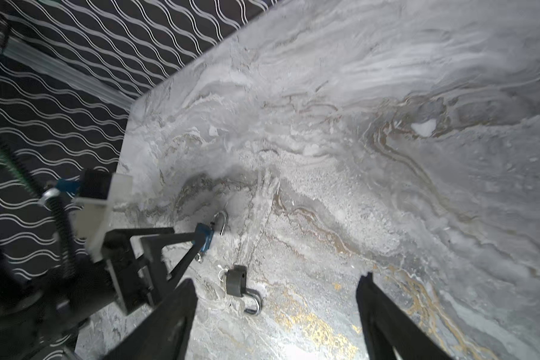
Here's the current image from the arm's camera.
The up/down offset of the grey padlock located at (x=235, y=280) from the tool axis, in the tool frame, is 6.6 in down.
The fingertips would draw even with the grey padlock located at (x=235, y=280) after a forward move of 5.2 in.
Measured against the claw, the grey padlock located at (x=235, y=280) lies left.
